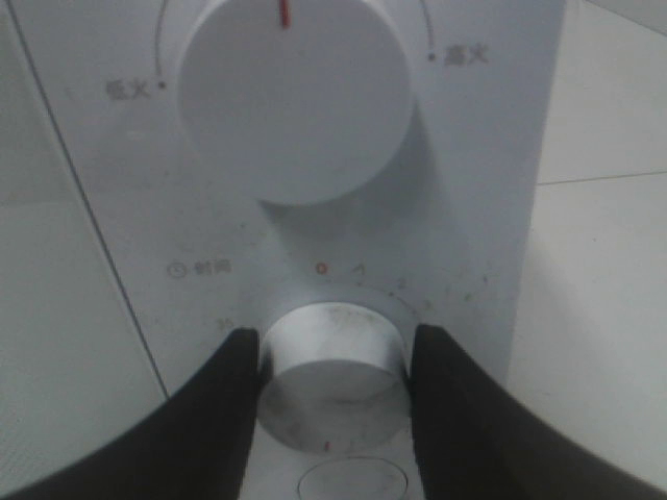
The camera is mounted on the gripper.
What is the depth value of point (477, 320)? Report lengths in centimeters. 12.9 centimetres
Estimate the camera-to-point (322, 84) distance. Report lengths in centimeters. 7.8 centimetres
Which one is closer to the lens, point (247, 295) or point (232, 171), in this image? point (232, 171)
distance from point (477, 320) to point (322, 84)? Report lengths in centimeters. 7.7 centimetres
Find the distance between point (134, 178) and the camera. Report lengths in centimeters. 10.4 centimetres
